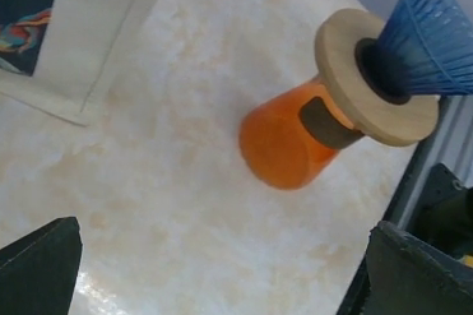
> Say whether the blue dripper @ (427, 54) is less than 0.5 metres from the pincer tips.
yep
